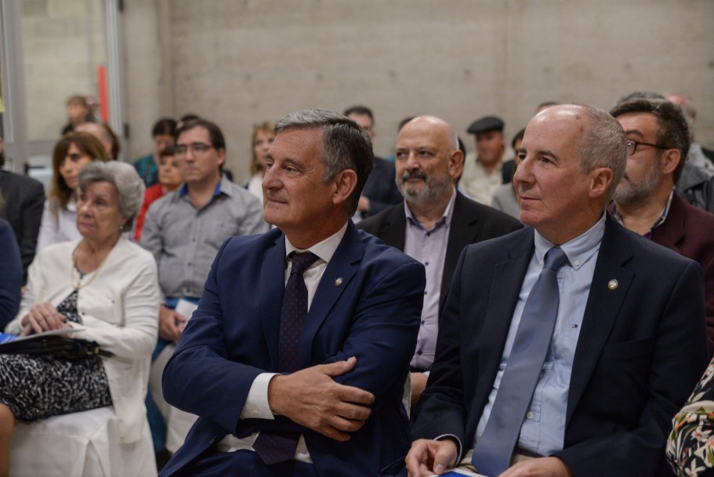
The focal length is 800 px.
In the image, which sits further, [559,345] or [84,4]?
[84,4]

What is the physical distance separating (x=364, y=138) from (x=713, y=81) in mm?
5895

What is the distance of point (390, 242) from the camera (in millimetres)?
3238

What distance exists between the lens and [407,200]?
3293mm

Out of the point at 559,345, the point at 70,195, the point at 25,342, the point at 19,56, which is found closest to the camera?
the point at 559,345

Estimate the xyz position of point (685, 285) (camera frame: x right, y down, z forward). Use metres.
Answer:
(0.78, 0.11, 1.89)

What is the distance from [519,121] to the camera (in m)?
7.48

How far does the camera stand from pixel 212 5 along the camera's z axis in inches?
313

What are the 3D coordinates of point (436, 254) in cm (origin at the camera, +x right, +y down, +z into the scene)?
(32, 6, 322)

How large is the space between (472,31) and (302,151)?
577cm

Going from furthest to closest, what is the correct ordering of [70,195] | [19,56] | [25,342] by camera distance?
1. [19,56]
2. [70,195]
3. [25,342]

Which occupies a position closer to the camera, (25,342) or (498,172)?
(25,342)

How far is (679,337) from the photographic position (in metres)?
1.86

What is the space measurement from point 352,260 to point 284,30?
243 inches

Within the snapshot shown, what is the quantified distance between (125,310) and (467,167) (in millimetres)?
4118

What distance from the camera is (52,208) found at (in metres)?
4.45

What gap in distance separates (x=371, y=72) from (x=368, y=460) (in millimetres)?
6148

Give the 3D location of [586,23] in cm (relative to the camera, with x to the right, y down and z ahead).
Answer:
(207, -194, 719)

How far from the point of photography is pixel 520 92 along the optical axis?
7.44m

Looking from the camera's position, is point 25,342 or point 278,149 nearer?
point 278,149

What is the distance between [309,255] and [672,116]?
153 cm

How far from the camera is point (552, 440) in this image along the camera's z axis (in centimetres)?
192

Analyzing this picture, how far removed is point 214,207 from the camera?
445 cm
